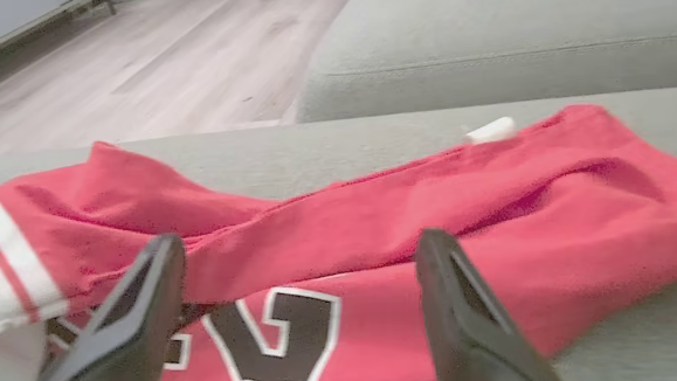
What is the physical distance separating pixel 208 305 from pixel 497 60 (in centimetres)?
44.7

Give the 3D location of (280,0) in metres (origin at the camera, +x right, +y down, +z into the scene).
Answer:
(-0.251, -0.808, 2.459)

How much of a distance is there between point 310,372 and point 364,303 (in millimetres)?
32

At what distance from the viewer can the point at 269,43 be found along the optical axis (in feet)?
6.369

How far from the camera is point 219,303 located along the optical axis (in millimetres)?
229

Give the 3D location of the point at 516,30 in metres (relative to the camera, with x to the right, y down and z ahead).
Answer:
(0.176, -0.159, 0.593)

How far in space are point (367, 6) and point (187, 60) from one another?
4.567 feet

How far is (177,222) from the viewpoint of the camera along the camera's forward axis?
23.3cm

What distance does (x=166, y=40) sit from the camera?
2.321 meters

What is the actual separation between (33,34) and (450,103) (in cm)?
309.8

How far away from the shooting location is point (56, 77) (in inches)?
85.58

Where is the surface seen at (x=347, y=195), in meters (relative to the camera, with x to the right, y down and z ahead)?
(0.004, 0.002, 0.255)

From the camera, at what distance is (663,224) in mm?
198

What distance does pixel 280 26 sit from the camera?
2.096 metres

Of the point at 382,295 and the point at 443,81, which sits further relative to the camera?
the point at 443,81

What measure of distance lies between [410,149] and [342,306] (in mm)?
166

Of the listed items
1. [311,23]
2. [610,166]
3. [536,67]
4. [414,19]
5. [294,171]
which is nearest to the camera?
[610,166]

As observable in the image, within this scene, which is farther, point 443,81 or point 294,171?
point 443,81

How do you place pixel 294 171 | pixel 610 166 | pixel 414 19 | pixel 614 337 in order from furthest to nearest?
pixel 414 19
pixel 294 171
pixel 610 166
pixel 614 337

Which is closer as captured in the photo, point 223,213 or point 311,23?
point 223,213

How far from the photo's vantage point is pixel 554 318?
0.198 m

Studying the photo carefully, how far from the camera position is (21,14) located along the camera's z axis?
2.405m

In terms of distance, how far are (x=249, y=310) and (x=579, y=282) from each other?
11.8cm
